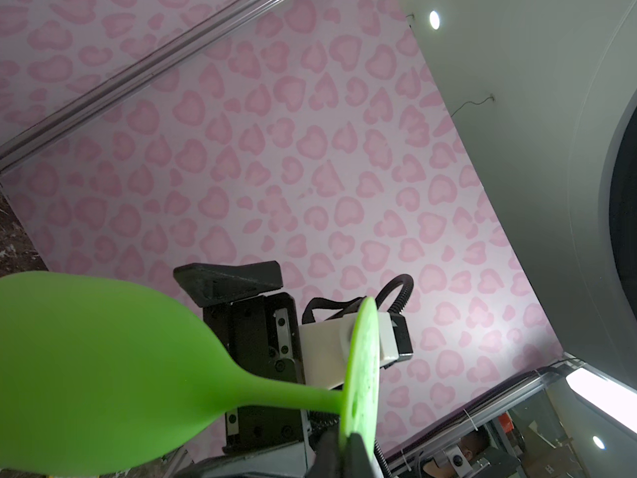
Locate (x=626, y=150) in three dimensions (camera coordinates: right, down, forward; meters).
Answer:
(1.703, -0.454, 1.762)

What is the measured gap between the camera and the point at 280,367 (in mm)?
235

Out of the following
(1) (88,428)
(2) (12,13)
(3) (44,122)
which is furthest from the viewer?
(3) (44,122)

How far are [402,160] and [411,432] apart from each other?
62.9 cm

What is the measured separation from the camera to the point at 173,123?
0.79 m

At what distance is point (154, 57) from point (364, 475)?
86.6 cm

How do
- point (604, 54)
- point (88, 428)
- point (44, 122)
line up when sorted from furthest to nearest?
point (604, 54) > point (44, 122) > point (88, 428)

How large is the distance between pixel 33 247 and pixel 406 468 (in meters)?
0.95

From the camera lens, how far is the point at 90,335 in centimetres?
13.0

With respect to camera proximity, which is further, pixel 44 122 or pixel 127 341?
pixel 44 122

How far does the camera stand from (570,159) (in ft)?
6.28

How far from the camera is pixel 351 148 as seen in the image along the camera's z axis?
2.591 feet

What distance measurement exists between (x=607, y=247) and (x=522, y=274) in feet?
5.71

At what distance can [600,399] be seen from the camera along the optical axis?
595 millimetres

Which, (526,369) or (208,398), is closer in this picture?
(208,398)

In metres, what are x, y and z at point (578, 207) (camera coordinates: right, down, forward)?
(1.637, -0.180, 2.004)

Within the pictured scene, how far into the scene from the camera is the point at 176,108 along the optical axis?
78.8 cm

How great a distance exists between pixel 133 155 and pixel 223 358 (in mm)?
786

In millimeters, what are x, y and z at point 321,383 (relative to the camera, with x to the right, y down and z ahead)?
(3, 100, 240)

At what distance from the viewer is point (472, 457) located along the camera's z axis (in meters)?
0.76

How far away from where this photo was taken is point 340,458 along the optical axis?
81 mm

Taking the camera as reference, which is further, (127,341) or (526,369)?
(526,369)

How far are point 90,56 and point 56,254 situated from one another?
41.7 cm
